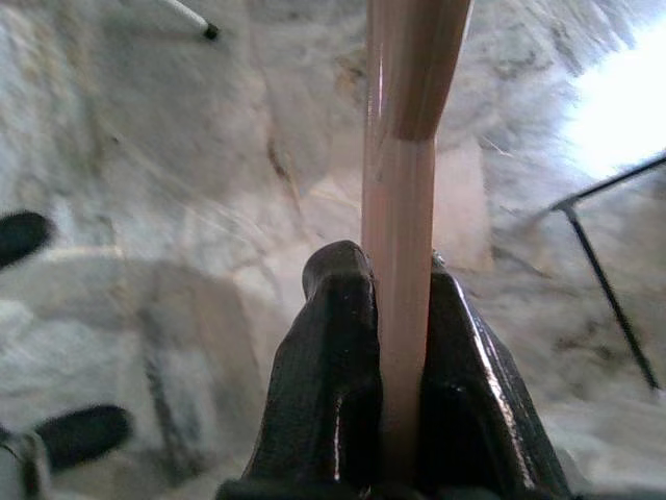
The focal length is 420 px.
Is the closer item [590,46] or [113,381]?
[113,381]

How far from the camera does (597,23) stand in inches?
53.55

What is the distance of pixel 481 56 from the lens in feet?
3.612

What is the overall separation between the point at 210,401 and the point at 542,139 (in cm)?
99.8

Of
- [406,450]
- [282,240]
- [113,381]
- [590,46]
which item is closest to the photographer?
[406,450]

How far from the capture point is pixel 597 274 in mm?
1016

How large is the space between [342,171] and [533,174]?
512mm

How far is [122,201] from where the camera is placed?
68.8 cm

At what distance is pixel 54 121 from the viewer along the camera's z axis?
68.6cm

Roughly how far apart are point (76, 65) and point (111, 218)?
28.5cm

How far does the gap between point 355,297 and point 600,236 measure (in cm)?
121.7

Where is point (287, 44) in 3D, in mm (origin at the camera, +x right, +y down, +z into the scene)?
(-96, -432, 899)

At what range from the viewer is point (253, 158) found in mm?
791

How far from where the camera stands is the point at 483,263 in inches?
35.73

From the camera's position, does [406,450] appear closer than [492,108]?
Yes

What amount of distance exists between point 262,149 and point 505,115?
2.112 ft

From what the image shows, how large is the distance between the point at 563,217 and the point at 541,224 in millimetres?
80

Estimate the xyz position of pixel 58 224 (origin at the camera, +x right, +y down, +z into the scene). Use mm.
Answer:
(-419, -36, 647)

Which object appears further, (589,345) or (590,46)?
(590,46)

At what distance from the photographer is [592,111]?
1.210 m

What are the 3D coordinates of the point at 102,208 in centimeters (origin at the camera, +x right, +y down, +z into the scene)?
(-36.7, -6.2, 67.4)

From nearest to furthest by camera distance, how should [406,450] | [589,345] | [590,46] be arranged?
[406,450] → [589,345] → [590,46]

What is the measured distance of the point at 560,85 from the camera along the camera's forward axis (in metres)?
1.191
